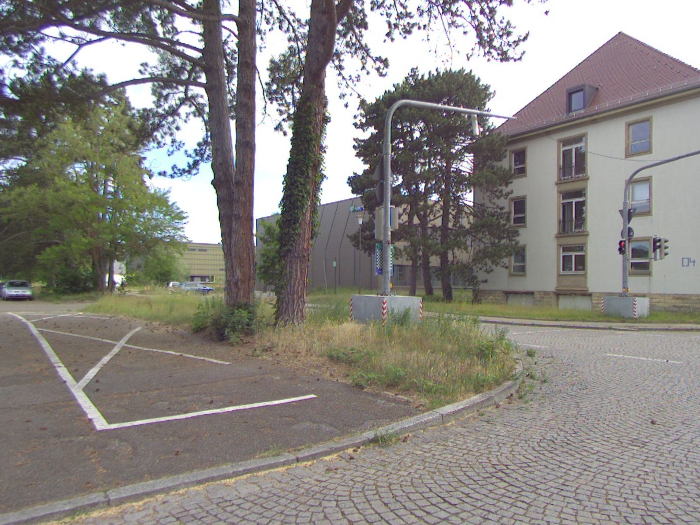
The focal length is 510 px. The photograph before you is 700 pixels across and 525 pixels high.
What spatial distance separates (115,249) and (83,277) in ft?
11.4

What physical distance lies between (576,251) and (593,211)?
4.81 meters

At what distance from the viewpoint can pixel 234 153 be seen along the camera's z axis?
11615 mm

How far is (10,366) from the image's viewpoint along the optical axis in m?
7.55

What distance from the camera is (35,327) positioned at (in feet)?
38.5

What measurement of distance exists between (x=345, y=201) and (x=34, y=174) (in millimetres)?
29077

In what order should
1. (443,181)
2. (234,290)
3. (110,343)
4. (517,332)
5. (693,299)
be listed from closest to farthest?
(110,343), (234,290), (517,332), (693,299), (443,181)

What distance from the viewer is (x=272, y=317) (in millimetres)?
11851

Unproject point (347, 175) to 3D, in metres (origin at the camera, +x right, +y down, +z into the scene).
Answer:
(-0.17, -6.25, 38.65)

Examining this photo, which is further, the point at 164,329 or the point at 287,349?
the point at 164,329

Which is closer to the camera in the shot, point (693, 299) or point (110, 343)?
point (110, 343)

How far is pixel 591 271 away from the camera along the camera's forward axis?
33.8 m

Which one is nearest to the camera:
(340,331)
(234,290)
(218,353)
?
(218,353)

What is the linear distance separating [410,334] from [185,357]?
4.61 meters

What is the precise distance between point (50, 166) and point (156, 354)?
126 feet

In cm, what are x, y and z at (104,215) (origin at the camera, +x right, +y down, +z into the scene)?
(-1987, -364, 4104)

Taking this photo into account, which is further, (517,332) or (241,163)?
(517,332)

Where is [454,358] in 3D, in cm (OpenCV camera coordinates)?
(157, 140, 781)

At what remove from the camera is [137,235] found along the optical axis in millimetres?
38419

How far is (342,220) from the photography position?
55881mm

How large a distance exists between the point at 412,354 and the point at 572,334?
845cm

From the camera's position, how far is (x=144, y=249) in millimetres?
39866

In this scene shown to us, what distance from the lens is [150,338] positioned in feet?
35.1
